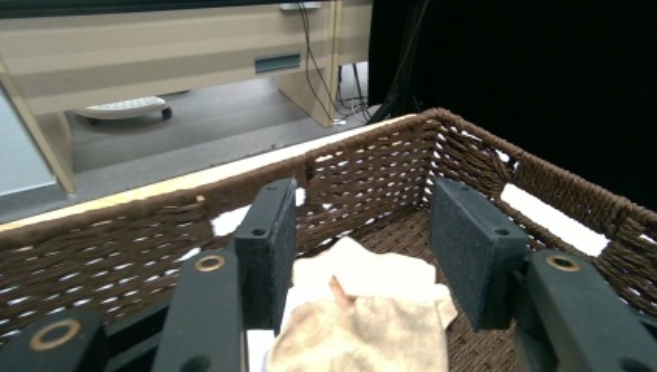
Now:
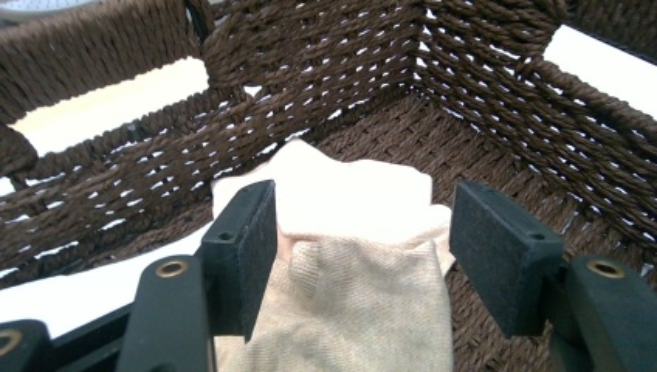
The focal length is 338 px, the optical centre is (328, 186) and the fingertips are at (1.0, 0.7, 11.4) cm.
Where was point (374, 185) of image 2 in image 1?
[398, 269]
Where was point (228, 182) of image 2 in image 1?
[302, 262]
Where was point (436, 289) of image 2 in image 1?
[438, 328]
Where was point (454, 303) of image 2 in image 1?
[451, 350]
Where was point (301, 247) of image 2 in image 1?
[361, 300]
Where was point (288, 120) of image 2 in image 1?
[343, 224]
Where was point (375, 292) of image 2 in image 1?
[403, 329]
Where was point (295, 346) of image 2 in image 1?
[354, 361]
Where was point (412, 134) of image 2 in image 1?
[422, 237]
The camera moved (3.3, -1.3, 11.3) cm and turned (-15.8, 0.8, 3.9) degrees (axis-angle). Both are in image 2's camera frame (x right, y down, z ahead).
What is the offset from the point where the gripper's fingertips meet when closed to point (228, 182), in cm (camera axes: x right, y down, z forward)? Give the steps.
In image 1: (302, 262)
Lens distortion: small
Corrected for the turn = (302, 262) rotated by (15.8, -0.8, -3.9) degrees = (300, 169)
Shift in x = 300 − 228 = 72 px
Pixels from centre = 300 − 328 = -28 px
Depth = (focal length × move right − pixels from centre × move ahead) / shift = (338 × 3.3 − (-28) × 11.3) / 72 = (1115.4 − (-316.4)) / 72 = 1431.8 / 72 = 19.9 cm
Right of the camera = (x − centre x) × depth / focal length = (228 − 328) × 19.9 / 338 = -5.9 cm
Down from the camera = (y − centre y) × depth / focal length = (182 − 186) × 19.9 / 338 = -0.2 cm
Offset = (right, down, depth) − fingertips = (-5.9, -0.2, 19.9) − (1.0, 0.7, 11.4) = (-6.9, -0.9, 8.5) cm
Between the fingers? no
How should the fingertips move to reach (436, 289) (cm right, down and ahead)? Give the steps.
In image 1: (438, 328)
Lens distortion: small
Corrected for the turn = (438, 328) rotated by (15.8, -0.8, -3.9) degrees = (431, 220)
Shift in y = 220 − 289 = -69 px
Pixels from centre = 220 − 186 = 34 px
Depth = (focal length × move down − pixels from centre × move ahead) / shift = (338 × (-1.3) − 34 × 11.3) / (-69) = (-439.4 − 384.2) / (-69) = -823.6 / (-69) = 11.9 cm
Right of the camera = (x − centre x) × depth / focal length = (436 − 328) × 11.9 / 338 = 3.8 cm
Down from the camera = (y − centre y) × depth / focal length = (289 − 186) × 11.9 / 338 = 3.6 cm
Offset = (right, down, depth) − fingertips = (3.8, 3.6, 11.9) − (1.0, 0.7, 11.4) = (2.8, 2.9, 0.5) cm
Between the fingers? no
